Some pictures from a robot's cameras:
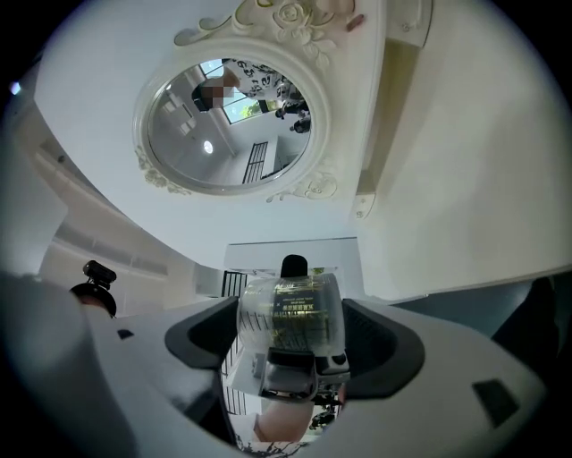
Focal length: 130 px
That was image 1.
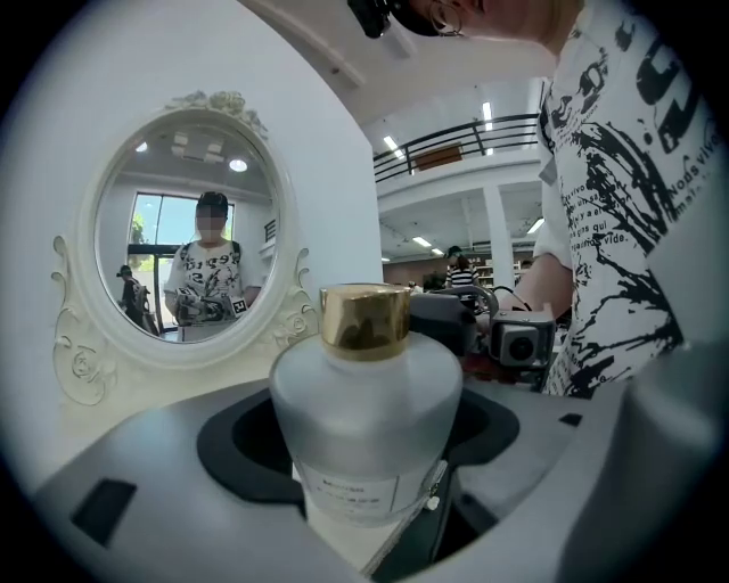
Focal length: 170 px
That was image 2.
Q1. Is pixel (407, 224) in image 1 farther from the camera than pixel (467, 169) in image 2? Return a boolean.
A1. False

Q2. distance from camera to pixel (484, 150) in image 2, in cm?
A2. 203.0

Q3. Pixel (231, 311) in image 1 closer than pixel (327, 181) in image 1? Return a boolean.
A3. True

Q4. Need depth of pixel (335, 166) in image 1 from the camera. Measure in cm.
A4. 42.1

